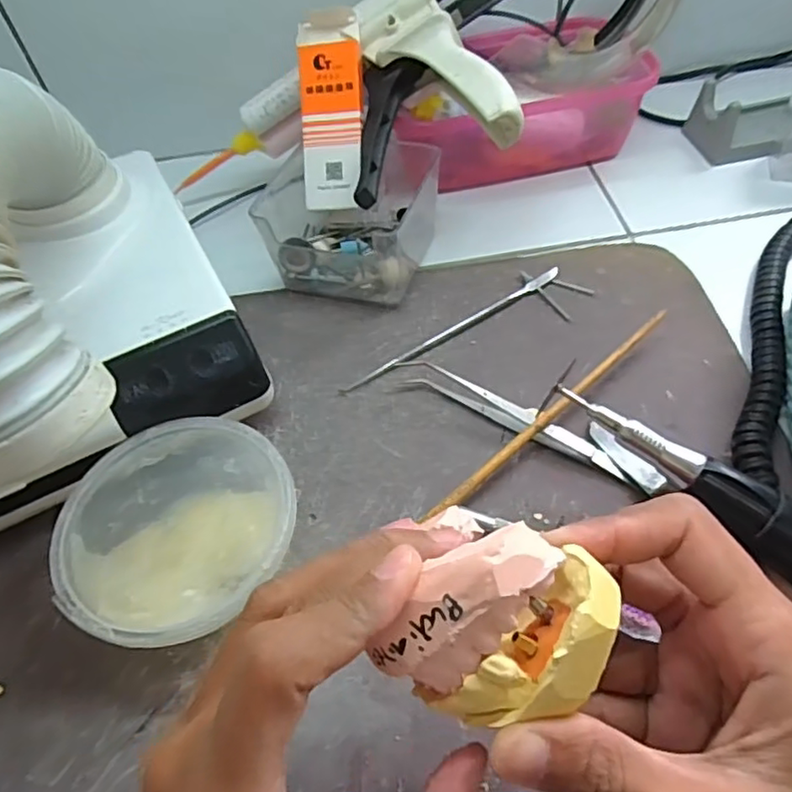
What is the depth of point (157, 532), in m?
0.27
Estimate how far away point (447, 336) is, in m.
0.38
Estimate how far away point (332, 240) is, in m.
0.39
